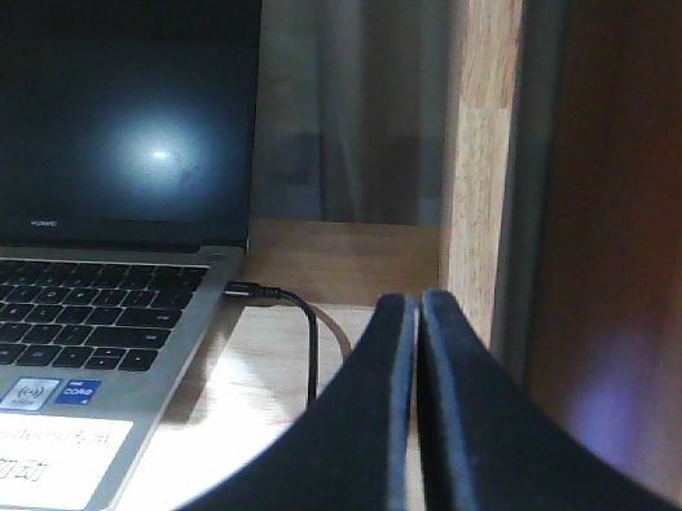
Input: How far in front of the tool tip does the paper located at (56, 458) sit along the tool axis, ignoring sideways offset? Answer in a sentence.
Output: For the fingertips to be even with the paper located at (56, 458), the arm must advance 5.8 inches.
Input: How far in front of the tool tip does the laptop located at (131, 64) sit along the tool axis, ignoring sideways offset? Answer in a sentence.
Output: For the fingertips to be even with the laptop located at (131, 64), the arm must advance 15.4 inches.
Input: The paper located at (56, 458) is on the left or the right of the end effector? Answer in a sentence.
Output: Relative to the end effector, the paper located at (56, 458) falls on the left.
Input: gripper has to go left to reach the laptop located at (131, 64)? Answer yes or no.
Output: Yes.
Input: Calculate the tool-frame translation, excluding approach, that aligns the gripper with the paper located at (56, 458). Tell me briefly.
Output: It's 6.8 inches left and 6.7 inches down.
